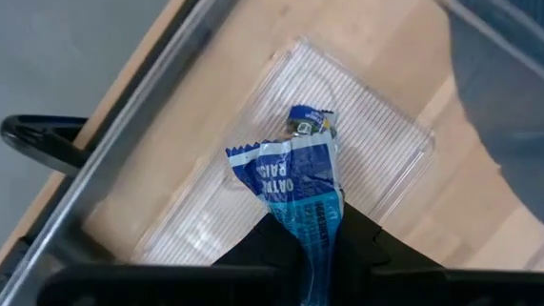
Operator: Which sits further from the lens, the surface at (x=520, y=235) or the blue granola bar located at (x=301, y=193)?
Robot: The surface at (x=520, y=235)
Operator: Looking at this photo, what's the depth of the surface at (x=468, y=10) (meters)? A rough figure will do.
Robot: 0.20 m
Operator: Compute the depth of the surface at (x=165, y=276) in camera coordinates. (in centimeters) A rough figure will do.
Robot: 3 cm
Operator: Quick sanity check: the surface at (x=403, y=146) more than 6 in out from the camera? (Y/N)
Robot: Y
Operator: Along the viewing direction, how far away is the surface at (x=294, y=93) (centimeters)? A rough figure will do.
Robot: 20 cm
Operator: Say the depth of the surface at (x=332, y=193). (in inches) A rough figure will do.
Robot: 3 in
